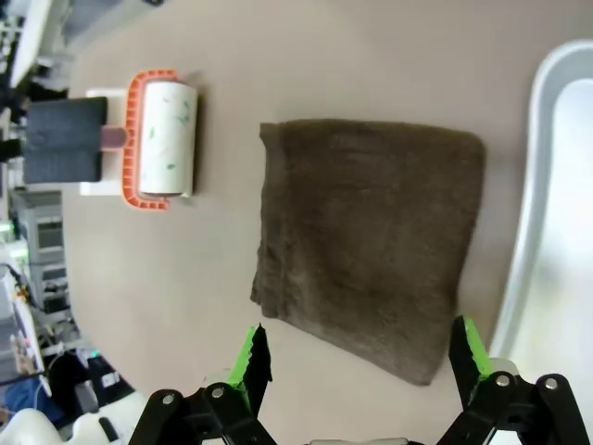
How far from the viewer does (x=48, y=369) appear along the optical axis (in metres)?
1.61

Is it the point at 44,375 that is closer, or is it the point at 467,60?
the point at 467,60

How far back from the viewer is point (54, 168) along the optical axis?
0.25 meters

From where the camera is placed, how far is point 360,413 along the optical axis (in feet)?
0.79

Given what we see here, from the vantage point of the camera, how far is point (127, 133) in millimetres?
278

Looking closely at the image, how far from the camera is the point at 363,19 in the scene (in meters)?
0.21

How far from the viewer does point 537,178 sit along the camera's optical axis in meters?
0.14

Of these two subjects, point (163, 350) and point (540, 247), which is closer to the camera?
point (540, 247)

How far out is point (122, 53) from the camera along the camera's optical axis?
41.2cm

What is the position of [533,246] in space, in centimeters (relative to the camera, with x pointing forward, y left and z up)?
(15.6, -13.6, -0.7)

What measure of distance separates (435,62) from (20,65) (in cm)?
170.9

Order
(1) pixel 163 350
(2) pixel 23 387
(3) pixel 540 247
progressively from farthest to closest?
(2) pixel 23 387 → (1) pixel 163 350 → (3) pixel 540 247

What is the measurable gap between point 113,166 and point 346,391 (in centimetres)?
29.1

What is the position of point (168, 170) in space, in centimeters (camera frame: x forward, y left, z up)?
(28.4, 10.9, 5.6)

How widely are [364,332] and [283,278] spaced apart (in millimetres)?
74

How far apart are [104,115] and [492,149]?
31.6 cm

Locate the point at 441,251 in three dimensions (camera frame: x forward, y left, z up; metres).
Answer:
(0.189, -0.090, -0.011)

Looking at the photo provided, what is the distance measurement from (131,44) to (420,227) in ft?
1.49

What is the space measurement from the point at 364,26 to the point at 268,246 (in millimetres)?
184

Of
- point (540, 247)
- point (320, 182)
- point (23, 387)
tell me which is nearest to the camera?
point (540, 247)

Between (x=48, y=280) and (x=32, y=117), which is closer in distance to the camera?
(x=32, y=117)

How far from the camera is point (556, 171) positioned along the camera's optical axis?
0.15 meters

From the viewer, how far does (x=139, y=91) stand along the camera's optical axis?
26.9 centimetres
